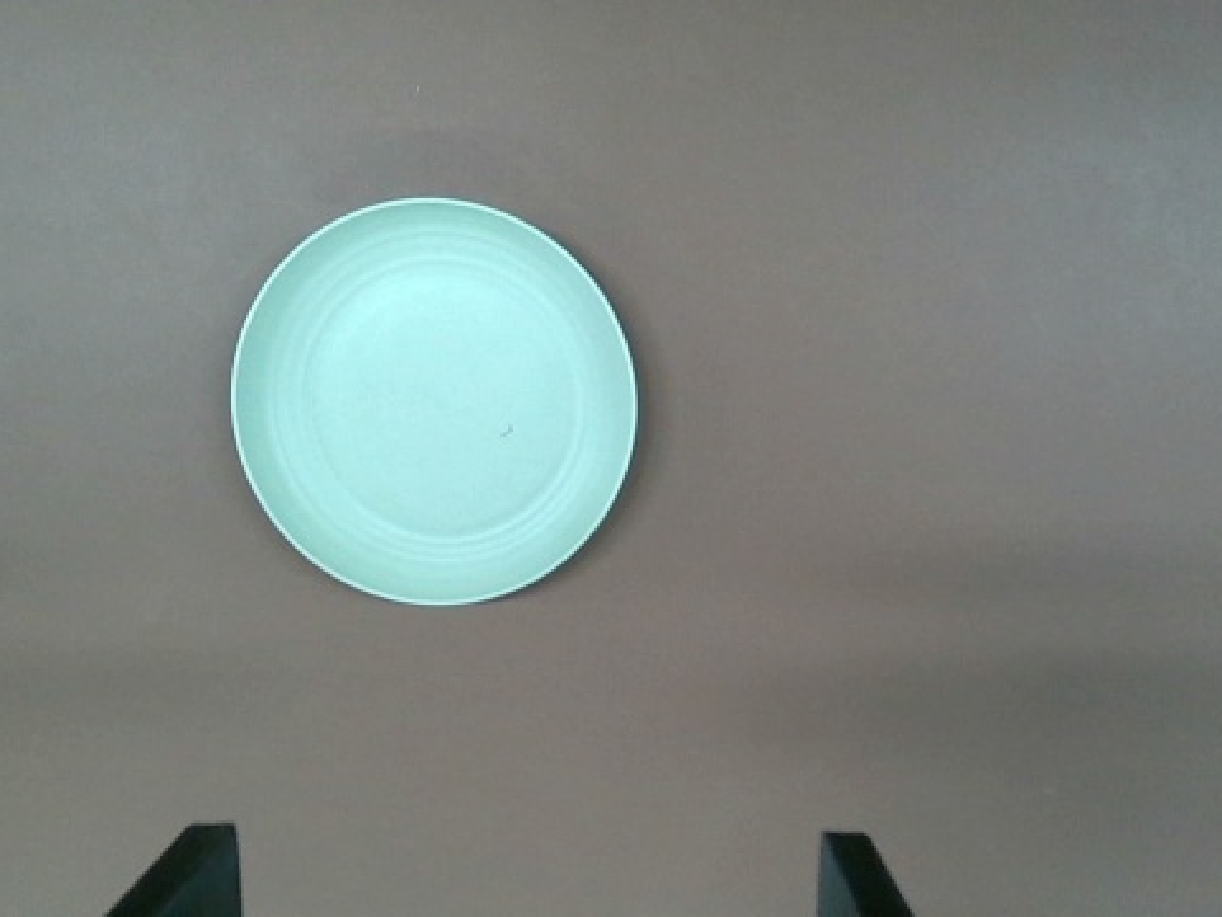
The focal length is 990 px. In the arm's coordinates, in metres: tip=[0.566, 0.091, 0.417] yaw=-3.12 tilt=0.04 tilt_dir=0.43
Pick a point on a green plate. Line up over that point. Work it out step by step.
Green plate: at (435, 377)
Where the gripper would land: (602, 508)
Offset right in the picture ≈ -0.094 m
Offset up in the picture ≈ 0.074 m
Picture right, in the arm's axes = (cos(yaw), sin(yaw)) = (cos(-3.12), sin(-3.12)) = (-1.000, -0.022)
Picture up, in the arm's axes = (-sin(yaw), cos(yaw)) = (0.022, -1.000)
Move = offset right × picture right + offset up × picture up = -0.094 × (-1.000, -0.022) + 0.074 × (0.022, -1.000) = (0.096, -0.072) m
Goal = tip + move = (0.566, 0.091) + (0.096, -0.072) = (0.662, 0.019) m
Length of the move = √(0.096² + (-0.072)²) = 0.120 m
Lined up before the move (within 0.02 m)? 0.120 ≥ 0.02, so no
